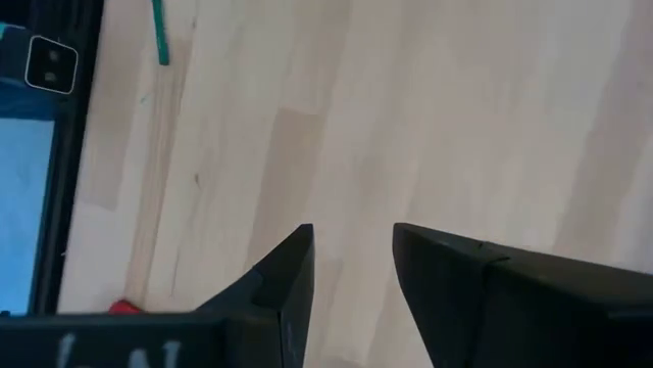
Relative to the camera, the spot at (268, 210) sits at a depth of 0.325 m.
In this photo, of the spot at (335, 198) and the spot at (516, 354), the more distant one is the spot at (335, 198).
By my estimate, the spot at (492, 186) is 0.307 m from the camera.
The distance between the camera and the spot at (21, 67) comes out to 0.273 m.
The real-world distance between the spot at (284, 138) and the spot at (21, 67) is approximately 0.224 m.
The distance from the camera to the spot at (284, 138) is 0.318 m.
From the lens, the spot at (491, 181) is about 0.307 m away.
